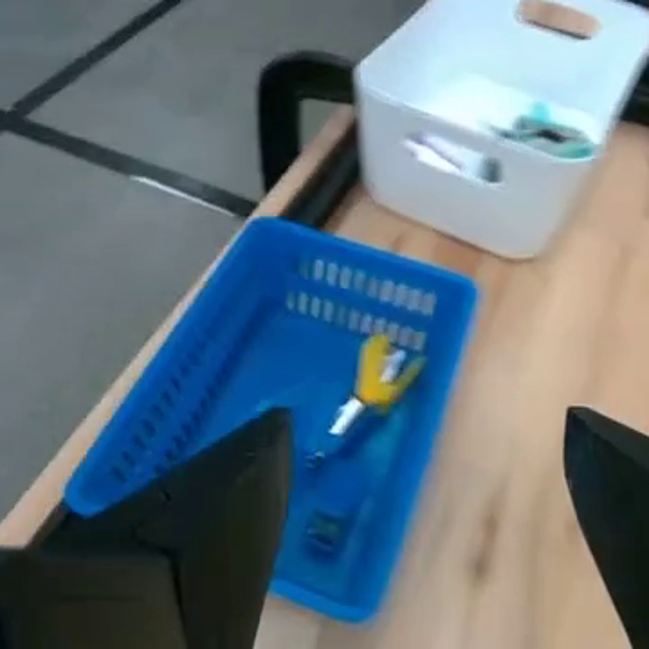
### How far away does the blue basket near column 231, row 390 sit from the point where this was shot, in inches? Leave out the unit.
11.0

### Would you say the blue basket near column 231, row 390 is left or right of the gripper?
left

